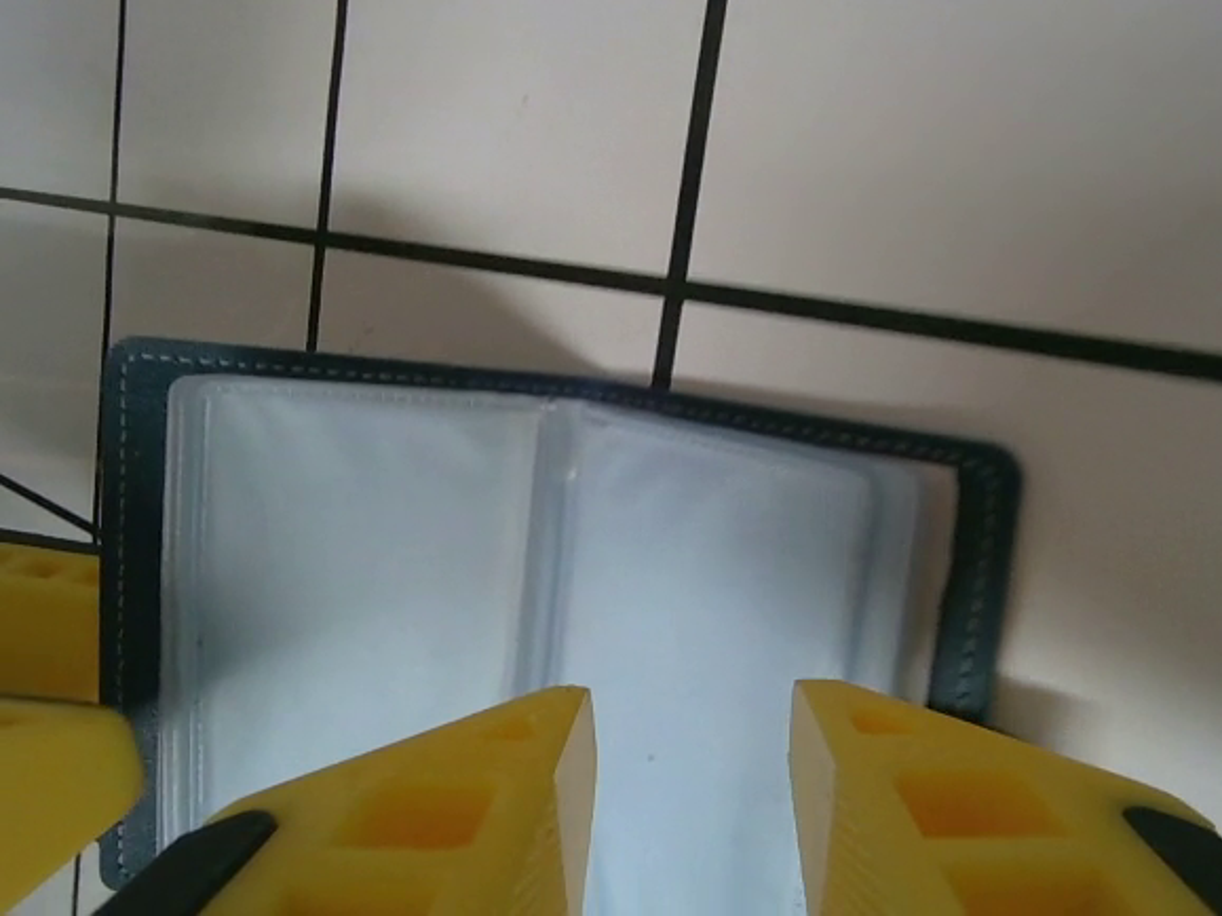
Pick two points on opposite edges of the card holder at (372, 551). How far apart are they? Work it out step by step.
Actual size ≈ 14.6 cm
Edge pixels: (104, 609), (991, 668)
Size in the image = √((991 − 104)² + (668 − 609)²) = 889 px
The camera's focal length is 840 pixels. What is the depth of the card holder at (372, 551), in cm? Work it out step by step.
Depth = focal length × actual size ÷ size in the image = 840 × 14.6 ÷ 889 = 13.8 cm
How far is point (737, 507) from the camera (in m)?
0.131
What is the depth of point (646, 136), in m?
0.148
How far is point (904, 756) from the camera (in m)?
0.071
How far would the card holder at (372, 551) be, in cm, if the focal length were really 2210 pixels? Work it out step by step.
Depth = focal length × actual size ÷ size in the image = 2210 × 14.6 ÷ 889 = 36.3 cm
